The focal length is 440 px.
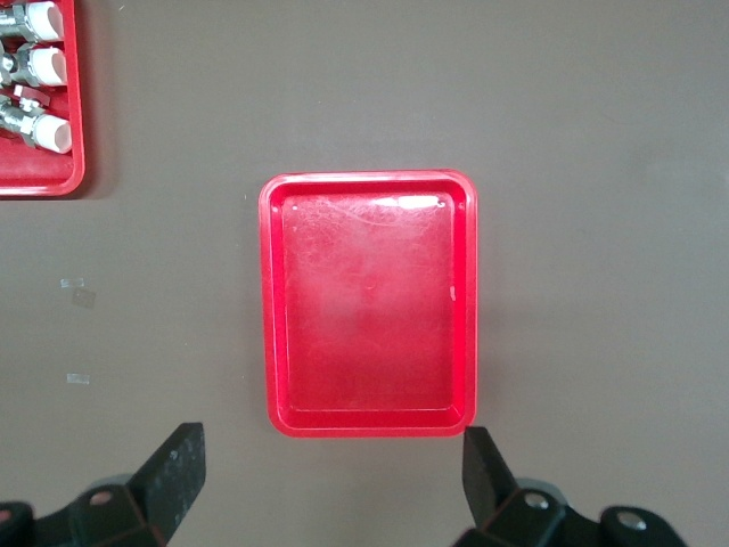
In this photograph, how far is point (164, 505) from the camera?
12.0cm

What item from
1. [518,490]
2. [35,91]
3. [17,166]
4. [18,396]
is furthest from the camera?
[18,396]

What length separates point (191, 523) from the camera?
24.24 inches

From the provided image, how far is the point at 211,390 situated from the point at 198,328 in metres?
0.086

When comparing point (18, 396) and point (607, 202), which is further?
point (18, 396)

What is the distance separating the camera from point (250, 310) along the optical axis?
1.915ft

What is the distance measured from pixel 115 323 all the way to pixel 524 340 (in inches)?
21.51

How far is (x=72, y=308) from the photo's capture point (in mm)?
591

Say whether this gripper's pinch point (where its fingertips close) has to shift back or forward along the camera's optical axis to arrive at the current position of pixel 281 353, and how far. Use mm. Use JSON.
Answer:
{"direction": "forward", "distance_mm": 408}

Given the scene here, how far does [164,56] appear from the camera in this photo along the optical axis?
0.555m

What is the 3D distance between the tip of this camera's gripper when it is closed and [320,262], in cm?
41.9

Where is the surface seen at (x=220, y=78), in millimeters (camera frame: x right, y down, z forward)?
(-186, -250, 555)

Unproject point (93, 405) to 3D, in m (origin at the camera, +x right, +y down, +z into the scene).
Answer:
(-0.378, 0.179, 0.604)

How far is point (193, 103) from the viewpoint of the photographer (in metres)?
0.559

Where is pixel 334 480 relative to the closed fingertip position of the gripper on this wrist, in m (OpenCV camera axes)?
(-0.035, 0.222, 0.439)

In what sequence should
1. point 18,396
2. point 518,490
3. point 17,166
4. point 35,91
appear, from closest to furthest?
point 518,490
point 35,91
point 17,166
point 18,396

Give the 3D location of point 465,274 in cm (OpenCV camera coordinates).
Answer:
(12.2, -0.2, 55.2)

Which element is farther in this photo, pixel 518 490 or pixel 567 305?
pixel 567 305

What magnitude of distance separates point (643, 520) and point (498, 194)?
1.643ft

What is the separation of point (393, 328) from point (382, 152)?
227 mm

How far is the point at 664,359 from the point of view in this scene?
0.572 metres

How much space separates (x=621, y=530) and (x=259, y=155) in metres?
0.549

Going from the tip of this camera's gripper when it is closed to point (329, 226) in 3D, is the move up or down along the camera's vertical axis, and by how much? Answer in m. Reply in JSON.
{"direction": "up", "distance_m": 0.123}

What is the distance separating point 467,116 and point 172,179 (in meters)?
0.386

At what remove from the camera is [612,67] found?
1.769ft

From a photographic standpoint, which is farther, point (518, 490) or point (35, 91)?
point (35, 91)

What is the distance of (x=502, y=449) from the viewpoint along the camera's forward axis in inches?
23.26
